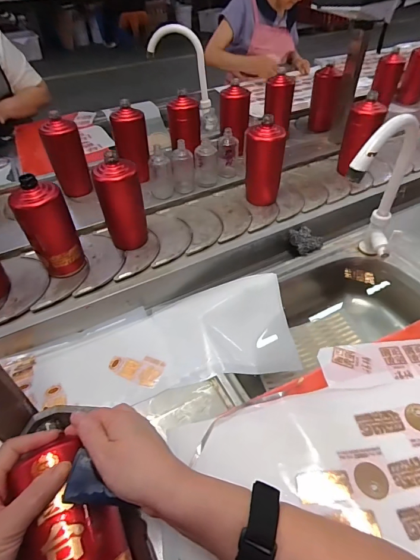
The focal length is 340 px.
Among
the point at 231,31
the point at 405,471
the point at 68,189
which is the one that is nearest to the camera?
the point at 405,471

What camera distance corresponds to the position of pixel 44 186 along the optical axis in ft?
1.87

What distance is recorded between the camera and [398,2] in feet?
2.34

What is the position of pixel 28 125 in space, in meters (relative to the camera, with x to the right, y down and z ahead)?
(-0.655, -0.558, 1.211)

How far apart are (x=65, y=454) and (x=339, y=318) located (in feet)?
1.94

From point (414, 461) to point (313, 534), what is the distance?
0.762ft

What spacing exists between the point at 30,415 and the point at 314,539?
29.0 centimetres

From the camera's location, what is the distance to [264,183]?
0.77 metres

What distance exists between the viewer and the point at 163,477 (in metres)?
0.28

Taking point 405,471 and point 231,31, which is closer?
point 405,471

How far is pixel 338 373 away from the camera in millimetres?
504

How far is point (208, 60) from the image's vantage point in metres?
1.41

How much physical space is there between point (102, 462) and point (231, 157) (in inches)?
29.02

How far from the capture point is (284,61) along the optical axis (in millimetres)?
1621

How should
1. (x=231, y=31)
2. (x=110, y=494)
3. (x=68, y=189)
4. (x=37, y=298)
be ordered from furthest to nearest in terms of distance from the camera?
1. (x=231, y=31)
2. (x=68, y=189)
3. (x=37, y=298)
4. (x=110, y=494)

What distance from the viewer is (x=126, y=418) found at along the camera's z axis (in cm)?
34.2

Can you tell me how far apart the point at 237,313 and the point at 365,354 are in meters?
0.22

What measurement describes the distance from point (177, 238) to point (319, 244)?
307mm

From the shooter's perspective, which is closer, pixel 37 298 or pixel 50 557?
pixel 50 557

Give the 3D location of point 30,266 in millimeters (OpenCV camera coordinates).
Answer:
(-341, -27, 643)

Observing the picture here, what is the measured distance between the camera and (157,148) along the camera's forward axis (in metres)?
0.75

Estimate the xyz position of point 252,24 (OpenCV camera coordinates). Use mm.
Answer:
(186, -1109, 1449)

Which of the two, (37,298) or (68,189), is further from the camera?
(68,189)
